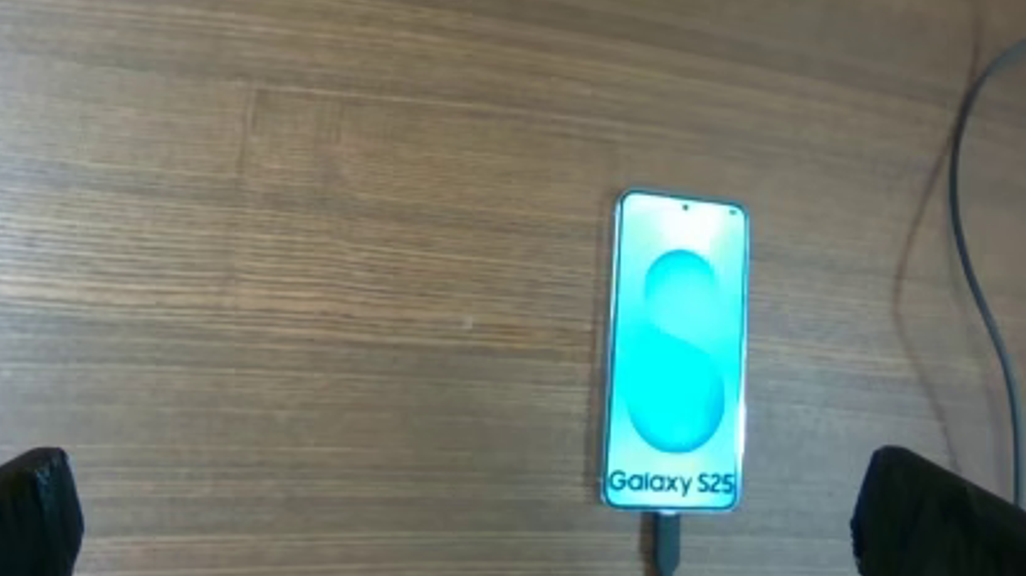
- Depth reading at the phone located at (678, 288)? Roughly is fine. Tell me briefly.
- 0.38 metres from the camera.
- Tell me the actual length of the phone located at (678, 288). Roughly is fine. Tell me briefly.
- It measures roughly 0.14 metres.
